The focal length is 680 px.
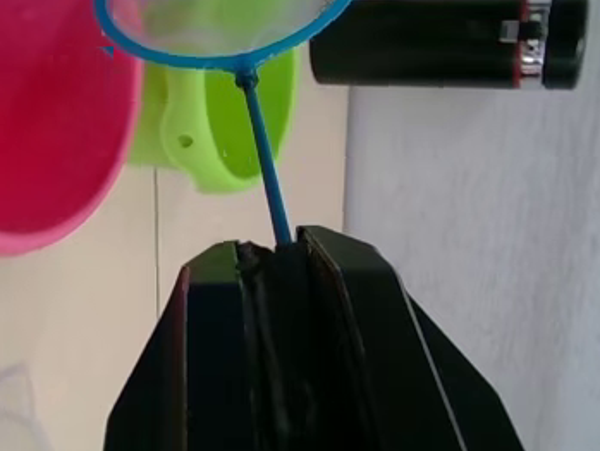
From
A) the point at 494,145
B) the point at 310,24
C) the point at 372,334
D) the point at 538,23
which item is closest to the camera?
the point at 372,334

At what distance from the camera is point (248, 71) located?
0.192 metres

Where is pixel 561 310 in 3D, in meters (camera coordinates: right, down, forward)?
(0.264, 0.087, 0.715)

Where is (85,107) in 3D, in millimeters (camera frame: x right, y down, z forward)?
(-72, -39, 218)

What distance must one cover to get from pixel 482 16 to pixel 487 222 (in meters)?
0.262

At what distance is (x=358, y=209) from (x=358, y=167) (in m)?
0.047

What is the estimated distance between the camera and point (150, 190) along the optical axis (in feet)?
1.289

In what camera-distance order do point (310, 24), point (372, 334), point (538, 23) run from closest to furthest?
1. point (372, 334)
2. point (310, 24)
3. point (538, 23)

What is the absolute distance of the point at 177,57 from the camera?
7.52 inches

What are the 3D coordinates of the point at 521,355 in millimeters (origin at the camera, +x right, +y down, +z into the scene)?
(234, 138, 741)

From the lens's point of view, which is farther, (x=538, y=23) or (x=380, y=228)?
(x=380, y=228)

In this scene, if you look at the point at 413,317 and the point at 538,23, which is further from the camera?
the point at 538,23

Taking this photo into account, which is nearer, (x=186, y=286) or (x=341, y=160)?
(x=186, y=286)

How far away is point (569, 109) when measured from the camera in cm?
66.2

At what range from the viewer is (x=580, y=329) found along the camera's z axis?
0.713 m

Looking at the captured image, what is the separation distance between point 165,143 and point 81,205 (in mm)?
85

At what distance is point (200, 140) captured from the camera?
28.0 cm

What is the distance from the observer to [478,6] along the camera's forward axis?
0.513m

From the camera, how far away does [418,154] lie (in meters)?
0.716

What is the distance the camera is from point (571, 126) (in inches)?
26.24

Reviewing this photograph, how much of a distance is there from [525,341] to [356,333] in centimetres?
71.8

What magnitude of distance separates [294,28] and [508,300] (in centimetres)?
59.6

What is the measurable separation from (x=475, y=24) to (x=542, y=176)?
8.98 inches
